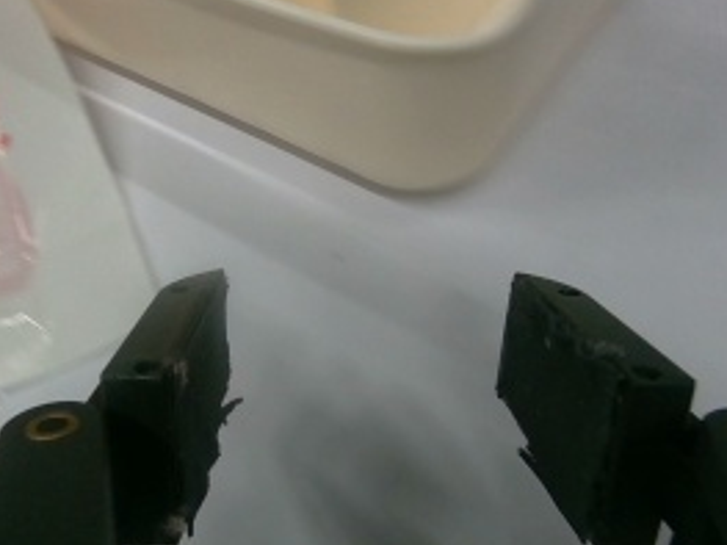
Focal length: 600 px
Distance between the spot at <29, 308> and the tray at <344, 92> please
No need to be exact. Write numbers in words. ninety-one millimetres
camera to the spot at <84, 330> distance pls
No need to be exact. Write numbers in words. one hundred thirty-nine millimetres
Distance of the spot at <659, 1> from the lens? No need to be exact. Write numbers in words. two hundred twelve millimetres
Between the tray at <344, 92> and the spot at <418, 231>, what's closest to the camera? the tray at <344, 92>
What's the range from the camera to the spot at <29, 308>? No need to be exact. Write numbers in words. one hundred forty millimetres
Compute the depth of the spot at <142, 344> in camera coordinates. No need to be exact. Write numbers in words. seventy-four millimetres
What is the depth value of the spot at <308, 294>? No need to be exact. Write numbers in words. one hundred forty-eight millimetres
